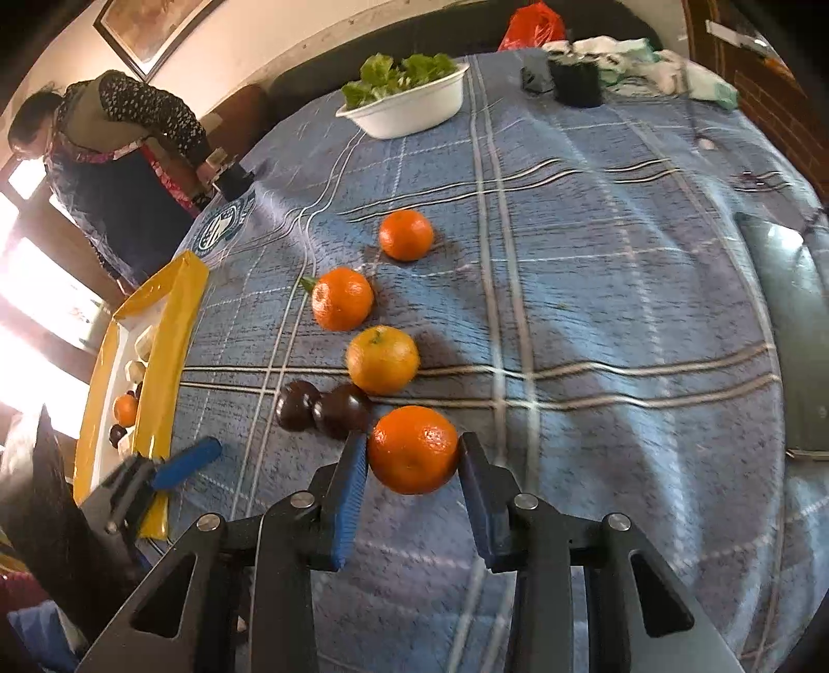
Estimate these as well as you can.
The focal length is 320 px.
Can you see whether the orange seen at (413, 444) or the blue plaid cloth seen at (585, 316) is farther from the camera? The more distant is the blue plaid cloth.
